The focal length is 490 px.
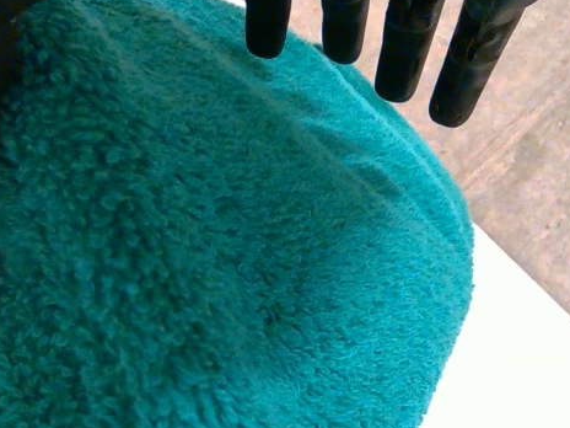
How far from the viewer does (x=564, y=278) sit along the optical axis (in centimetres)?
59.1

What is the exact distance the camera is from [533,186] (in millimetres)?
614

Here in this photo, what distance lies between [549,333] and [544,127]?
300 mm

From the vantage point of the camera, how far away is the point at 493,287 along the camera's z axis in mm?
403

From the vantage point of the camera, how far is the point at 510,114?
63.3 centimetres

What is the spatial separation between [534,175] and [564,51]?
14.9 centimetres

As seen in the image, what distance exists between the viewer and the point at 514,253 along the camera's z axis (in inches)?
24.50

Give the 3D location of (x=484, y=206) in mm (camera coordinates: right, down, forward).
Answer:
(255, -10, 643)

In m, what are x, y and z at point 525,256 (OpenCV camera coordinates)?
(0.294, 0.053, 0.615)

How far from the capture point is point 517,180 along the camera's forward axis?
62.5cm

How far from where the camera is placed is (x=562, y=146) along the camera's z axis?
0.601 m

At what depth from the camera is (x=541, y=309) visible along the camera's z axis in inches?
18.58

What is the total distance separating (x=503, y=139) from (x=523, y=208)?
0.298 ft

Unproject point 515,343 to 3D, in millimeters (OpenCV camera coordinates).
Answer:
(148, 84, 319)

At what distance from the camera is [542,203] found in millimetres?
609
